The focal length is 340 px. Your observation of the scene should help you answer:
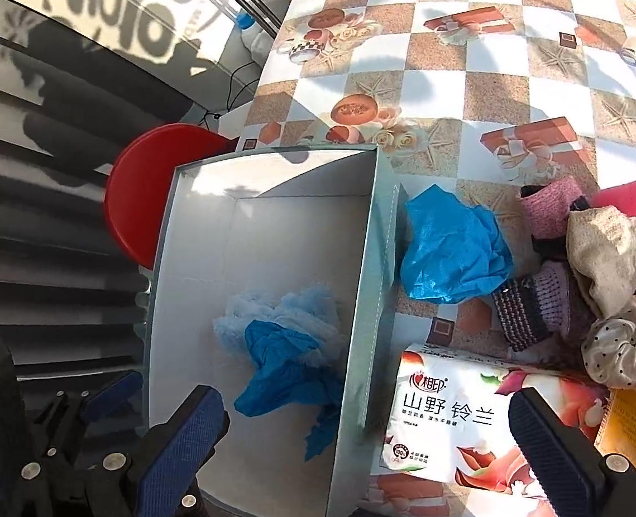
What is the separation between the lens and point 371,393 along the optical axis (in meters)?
0.24

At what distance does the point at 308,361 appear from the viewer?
0.27 m

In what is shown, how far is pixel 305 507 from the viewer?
0.23 m

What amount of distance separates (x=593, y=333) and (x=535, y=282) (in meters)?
0.06

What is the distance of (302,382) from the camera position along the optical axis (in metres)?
0.28

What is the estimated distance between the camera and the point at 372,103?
33.7cm

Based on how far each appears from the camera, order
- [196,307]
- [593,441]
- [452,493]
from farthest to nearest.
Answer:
1. [196,307]
2. [452,493]
3. [593,441]

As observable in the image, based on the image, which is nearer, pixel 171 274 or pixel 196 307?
pixel 171 274

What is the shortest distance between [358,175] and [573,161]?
7.72 inches

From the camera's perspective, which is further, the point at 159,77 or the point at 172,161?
the point at 159,77

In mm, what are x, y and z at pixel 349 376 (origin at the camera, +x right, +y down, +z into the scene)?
(18, 71, 200)

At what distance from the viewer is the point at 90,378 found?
3.104 feet

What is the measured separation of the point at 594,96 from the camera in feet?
0.75

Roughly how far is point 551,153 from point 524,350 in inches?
7.04

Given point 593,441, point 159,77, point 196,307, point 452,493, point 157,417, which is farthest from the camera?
point 159,77

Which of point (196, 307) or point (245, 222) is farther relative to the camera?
point (245, 222)

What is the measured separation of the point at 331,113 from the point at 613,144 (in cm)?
29.3

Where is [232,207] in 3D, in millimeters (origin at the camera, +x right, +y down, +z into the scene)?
(-99, -59, 388)

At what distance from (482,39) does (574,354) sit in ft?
1.09

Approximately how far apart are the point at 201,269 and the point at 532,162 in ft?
1.12

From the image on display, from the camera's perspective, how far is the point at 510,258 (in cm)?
23.7

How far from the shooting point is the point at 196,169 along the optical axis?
1.008 feet

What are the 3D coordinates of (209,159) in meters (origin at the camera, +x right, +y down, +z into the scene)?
(-0.098, -0.089, 0.291)
